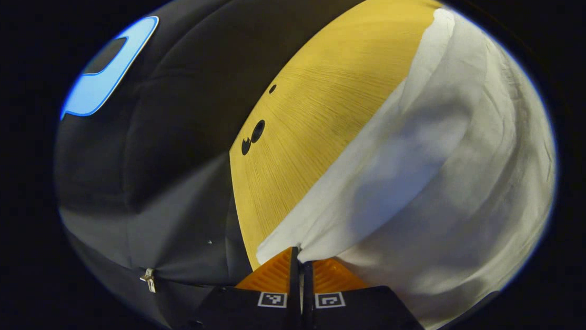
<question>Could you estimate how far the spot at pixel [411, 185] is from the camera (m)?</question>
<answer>0.087</answer>
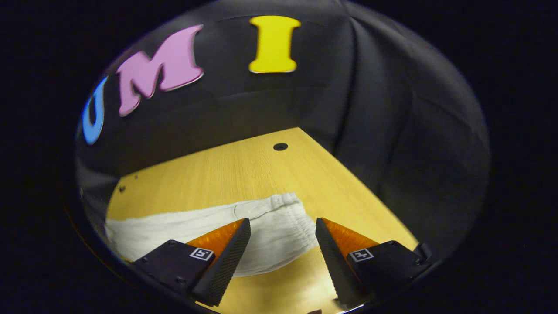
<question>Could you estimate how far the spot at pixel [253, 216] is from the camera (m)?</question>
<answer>0.287</answer>
